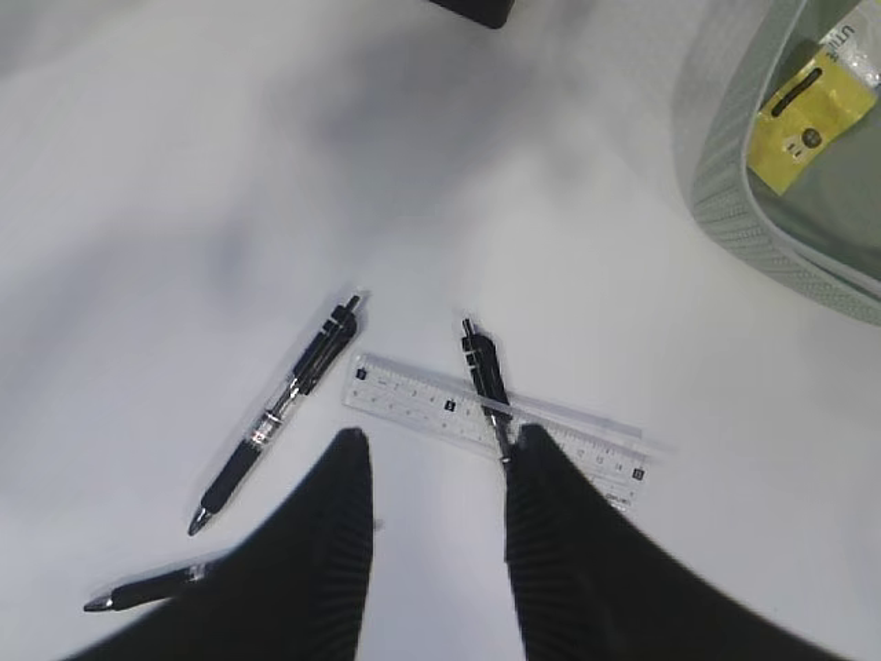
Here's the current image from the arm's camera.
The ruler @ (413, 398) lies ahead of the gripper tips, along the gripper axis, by 0.204 m.
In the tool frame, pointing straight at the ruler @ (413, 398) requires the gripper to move down.
